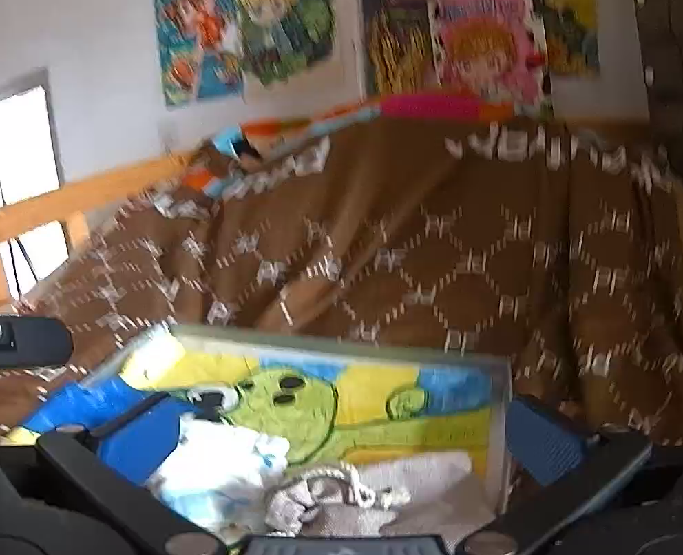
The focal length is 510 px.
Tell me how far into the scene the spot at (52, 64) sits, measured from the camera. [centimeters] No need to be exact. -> Close to 134 cm.
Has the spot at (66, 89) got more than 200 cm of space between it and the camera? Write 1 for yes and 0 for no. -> 0
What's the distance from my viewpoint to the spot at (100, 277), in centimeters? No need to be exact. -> About 59 cm from the camera.
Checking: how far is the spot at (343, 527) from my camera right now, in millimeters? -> It's 247 mm away.
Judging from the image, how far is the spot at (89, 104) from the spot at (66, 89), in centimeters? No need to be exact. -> About 12 cm apart.
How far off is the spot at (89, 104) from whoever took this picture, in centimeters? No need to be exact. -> I'd say 135 cm.
